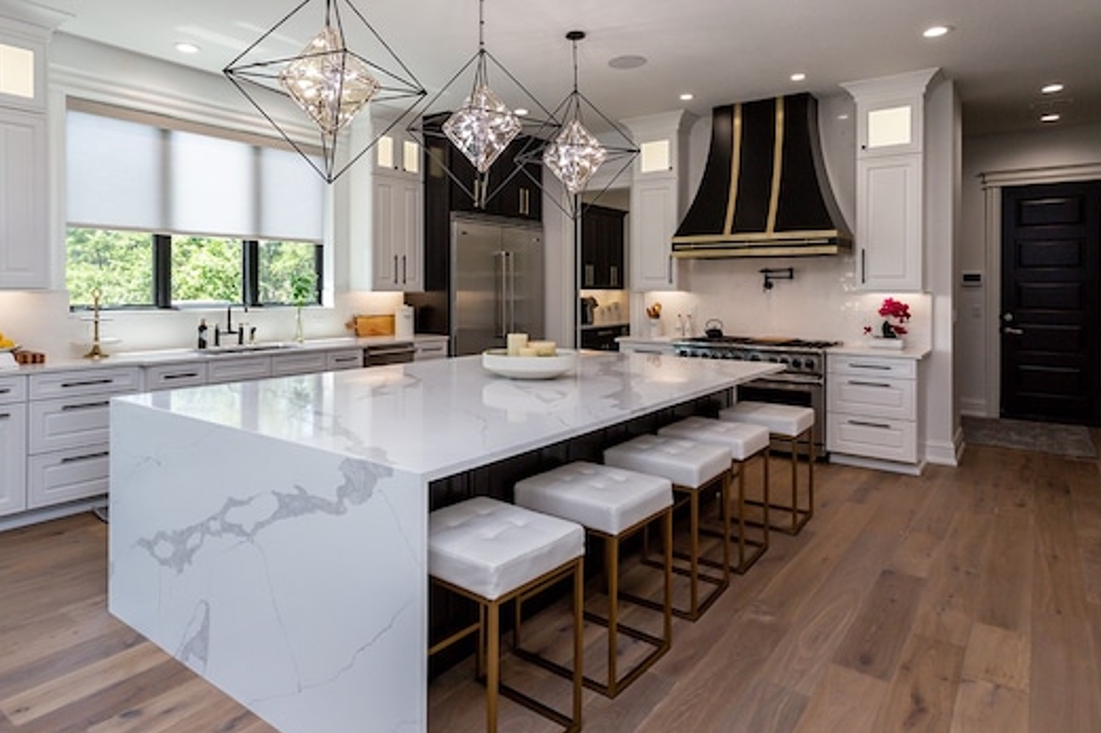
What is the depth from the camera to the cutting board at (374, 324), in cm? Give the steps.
Opposite edges: (353, 325), (395, 325)
True size across the line of sight ≈ 35.5 cm
Size in pixels = 395 − 353 = 42 px
Focal length ≈ 740 px
Depth = focal length × true size ÷ size in pixels = 740 × 35.5 ÷ 42 = 625.5 cm
